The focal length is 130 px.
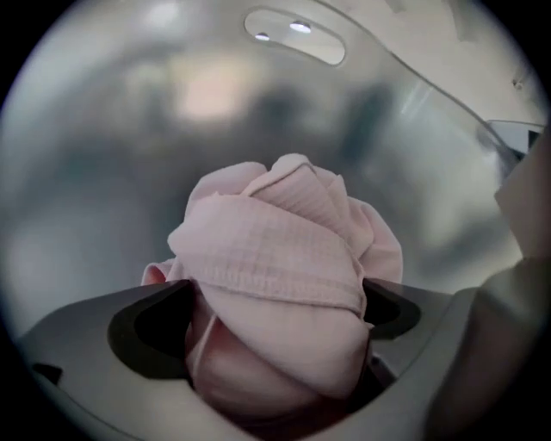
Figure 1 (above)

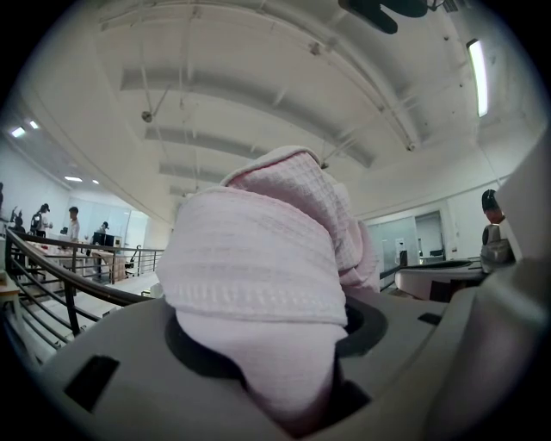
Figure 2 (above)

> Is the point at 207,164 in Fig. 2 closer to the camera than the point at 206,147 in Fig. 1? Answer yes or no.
no
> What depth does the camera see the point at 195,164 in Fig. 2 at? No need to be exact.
315 centimetres
